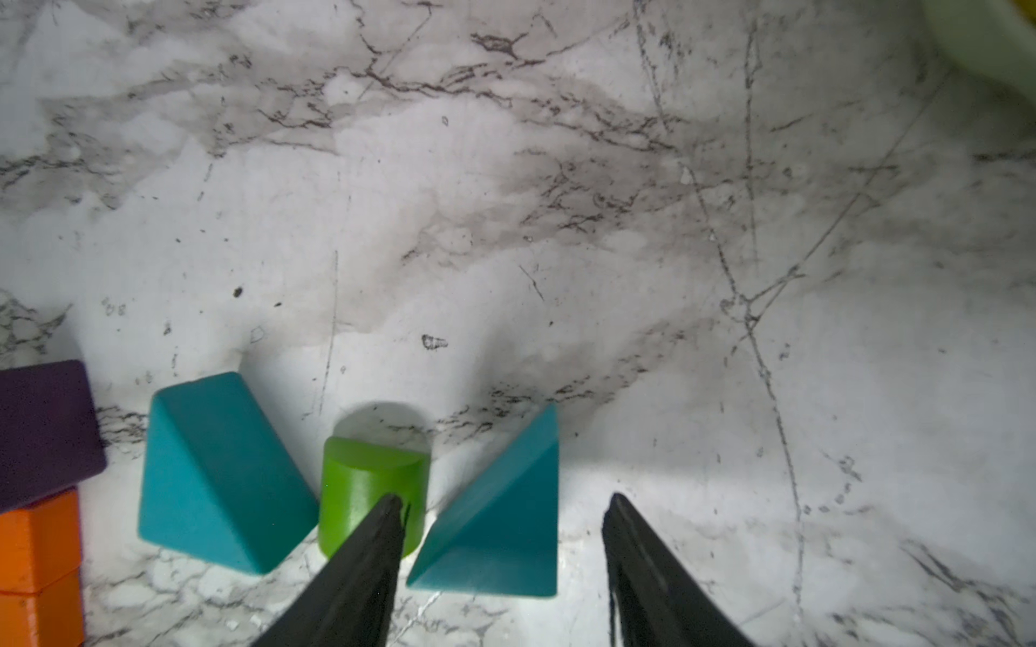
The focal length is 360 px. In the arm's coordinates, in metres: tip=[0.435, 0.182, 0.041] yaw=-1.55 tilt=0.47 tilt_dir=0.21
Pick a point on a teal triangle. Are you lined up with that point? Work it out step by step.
Teal triangle: at (500, 521)
Where the gripper would land: (509, 523)
Error right in the image ≈ -0.002 m
Error up in the image ≈ 0.002 m
Image right, in the arm's axes = (cos(yaw), sin(yaw)) = (cos(-1.55), sin(-1.55)) = (0.021, -1.000)
Image up, in the arm's axes = (-sin(yaw), cos(yaw)) = (1.000, 0.021)
Move = error right × image right + error up × image up = -0.002 × (0.021, -1.000) + 0.002 × (1.000, 0.021) = (0.002, 0.002) m
Goal = tip + move = (0.435, 0.182) + (0.002, 0.002) = (0.437, 0.184) m
Distance to move = √(0.002² + 0.002²) = 0.003 m
Lined up (within 0.02 m)? 0.003 < 0.02, so yes
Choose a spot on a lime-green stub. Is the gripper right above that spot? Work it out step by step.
Lime-green stub: at (365, 486)
Where the gripper would land: (509, 523)
Error right in the image ≈ -0.045 m
Error up in the image ≈ 0.003 m
Image right, in the arm's axes = (cos(yaw), sin(yaw)) = (cos(-1.55), sin(-1.55)) = (0.021, -1.000)
Image up, in the arm's axes = (-sin(yaw), cos(yaw)) = (1.000, 0.021)
Move = error right × image right + error up × image up = -0.045 × (0.021, -1.000) + 0.003 × (1.000, 0.021) = (0.002, 0.045) m
Goal = tip + move = (0.435, 0.182) + (0.002, 0.045) = (0.437, 0.227) m
Distance to move = √(0.002² + 0.045²) = 0.045 m
Lined up (within 0.02 m)? 0.045 ≥ 0.02, so no
